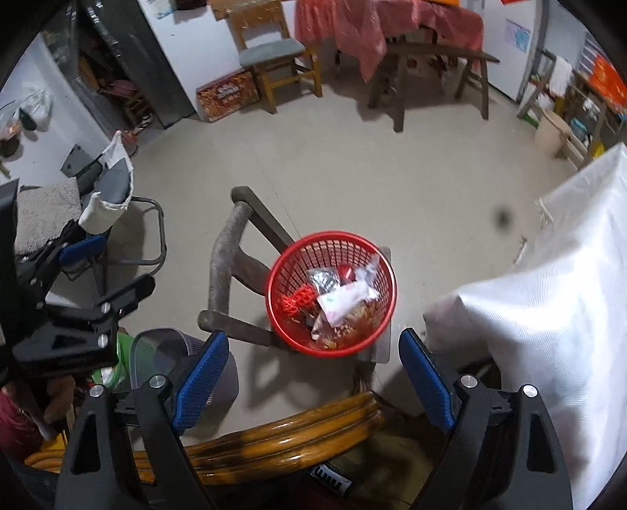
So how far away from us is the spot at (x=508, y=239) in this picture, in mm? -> 809 millimetres.
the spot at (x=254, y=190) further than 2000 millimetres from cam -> Nope.
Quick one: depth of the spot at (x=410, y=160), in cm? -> 102.7 centimetres.
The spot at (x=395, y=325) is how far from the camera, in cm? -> 75.7 centimetres.
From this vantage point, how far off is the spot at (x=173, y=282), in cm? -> 93.3 centimetres.
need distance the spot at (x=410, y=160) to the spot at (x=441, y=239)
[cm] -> 44.3 centimetres.
